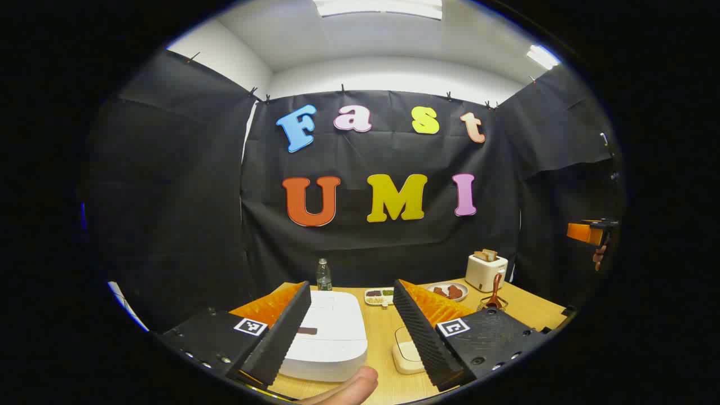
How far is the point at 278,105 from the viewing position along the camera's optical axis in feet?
3.168

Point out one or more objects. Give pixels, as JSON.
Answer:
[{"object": "rice cooker", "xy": [329, 335]}]

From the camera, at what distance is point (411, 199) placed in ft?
3.130

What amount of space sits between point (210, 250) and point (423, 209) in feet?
3.807

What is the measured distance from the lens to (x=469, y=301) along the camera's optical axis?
1.711 ft

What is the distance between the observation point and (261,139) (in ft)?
3.094

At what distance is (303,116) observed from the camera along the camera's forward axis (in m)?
0.965

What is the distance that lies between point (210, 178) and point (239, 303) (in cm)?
80.1

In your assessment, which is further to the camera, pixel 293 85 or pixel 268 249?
pixel 293 85

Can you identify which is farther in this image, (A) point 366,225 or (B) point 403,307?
(A) point 366,225

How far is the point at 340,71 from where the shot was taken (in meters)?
1.192

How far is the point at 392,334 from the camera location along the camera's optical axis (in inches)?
15.58

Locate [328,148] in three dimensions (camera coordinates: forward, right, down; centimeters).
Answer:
(95.5, -17.2, -33.9)

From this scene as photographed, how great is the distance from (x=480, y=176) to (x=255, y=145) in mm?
1425

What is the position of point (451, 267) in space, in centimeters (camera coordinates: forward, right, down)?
(94.8, 57.1, 45.4)

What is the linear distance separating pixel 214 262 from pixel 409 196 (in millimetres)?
1113

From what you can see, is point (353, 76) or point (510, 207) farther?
point (353, 76)

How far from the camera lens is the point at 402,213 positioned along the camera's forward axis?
95.0 centimetres
